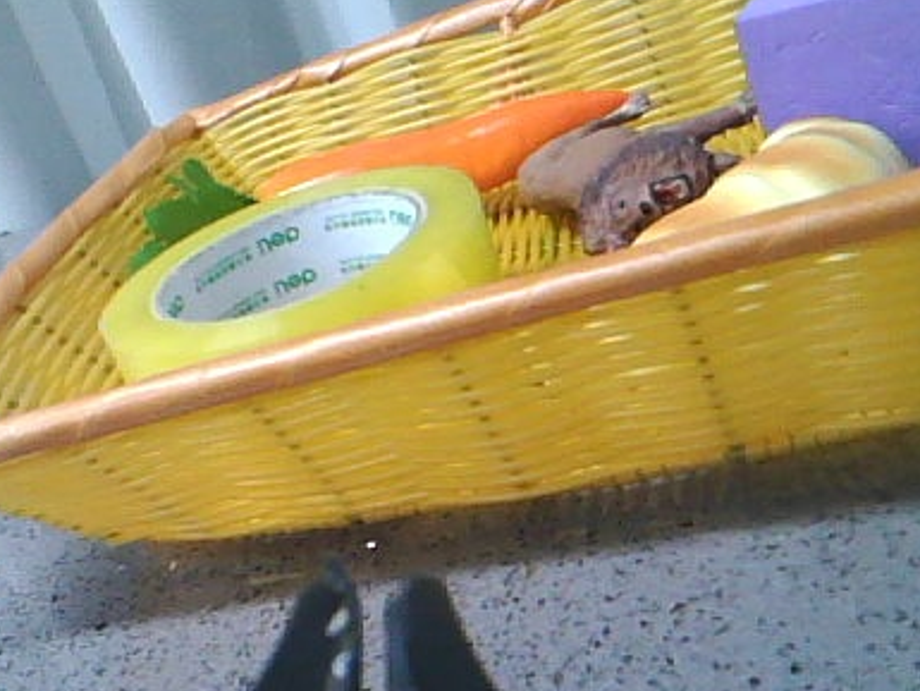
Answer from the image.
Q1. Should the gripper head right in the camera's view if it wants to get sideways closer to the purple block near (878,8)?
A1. Yes.

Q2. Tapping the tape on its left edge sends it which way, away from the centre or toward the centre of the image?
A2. Toward the centre.

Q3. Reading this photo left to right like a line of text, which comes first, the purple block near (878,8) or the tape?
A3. The tape.

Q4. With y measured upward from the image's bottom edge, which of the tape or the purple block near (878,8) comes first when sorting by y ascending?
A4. The tape.

